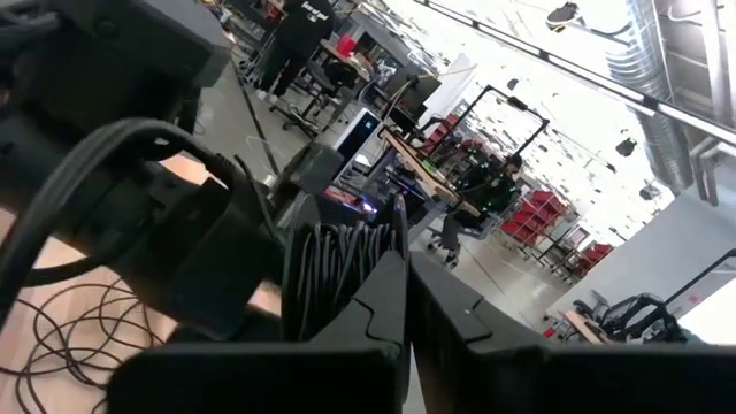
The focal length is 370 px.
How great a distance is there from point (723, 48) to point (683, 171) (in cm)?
179.1

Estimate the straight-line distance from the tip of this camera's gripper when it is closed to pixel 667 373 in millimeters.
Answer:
77

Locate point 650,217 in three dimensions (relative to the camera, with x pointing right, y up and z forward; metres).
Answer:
(3.499, -0.159, 4.530)

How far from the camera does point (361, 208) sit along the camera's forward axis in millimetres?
2582

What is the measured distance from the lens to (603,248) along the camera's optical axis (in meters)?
4.803

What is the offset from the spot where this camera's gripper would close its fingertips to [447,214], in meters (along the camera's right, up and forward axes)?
(0.755, -0.070, 3.394)

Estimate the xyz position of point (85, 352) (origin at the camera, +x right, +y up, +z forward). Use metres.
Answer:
(-0.257, -0.135, 0.335)

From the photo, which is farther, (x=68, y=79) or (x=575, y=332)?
(x=575, y=332)

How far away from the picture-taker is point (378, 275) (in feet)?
0.273

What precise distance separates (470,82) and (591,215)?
94.79 inches

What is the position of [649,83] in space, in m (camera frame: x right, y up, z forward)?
(2.715, 1.169, 3.526)

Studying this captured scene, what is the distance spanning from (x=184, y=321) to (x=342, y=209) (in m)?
2.162

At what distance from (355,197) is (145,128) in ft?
8.410

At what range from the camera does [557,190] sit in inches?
197.50

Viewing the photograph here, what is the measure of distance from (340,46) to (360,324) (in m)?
4.838

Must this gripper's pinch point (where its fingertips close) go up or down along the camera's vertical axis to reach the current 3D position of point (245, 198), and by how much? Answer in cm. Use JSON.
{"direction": "up", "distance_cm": 2.2}

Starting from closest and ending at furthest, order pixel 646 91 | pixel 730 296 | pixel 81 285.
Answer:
1. pixel 81 285
2. pixel 730 296
3. pixel 646 91

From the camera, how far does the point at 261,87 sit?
4.232 meters

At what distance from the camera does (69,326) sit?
344 millimetres

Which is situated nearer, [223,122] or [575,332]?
[575,332]

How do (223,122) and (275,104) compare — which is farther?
(275,104)

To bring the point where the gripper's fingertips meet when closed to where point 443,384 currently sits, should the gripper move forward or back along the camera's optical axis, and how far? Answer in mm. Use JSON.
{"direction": "back", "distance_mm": 42}

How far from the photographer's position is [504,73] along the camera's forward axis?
185.58 inches

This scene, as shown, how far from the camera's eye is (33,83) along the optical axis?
15.0 centimetres

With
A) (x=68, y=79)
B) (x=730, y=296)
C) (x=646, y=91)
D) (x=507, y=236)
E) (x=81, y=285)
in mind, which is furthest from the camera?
(x=507, y=236)

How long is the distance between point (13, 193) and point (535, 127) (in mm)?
3978

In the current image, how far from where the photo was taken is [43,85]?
0.150 m
